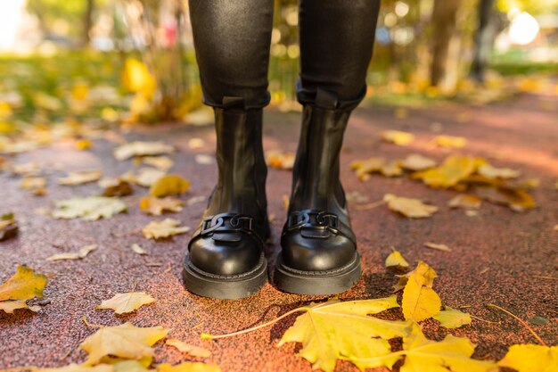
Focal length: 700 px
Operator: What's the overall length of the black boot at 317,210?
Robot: Approximately 26.7 cm
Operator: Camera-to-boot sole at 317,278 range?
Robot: Approximately 87.7 cm
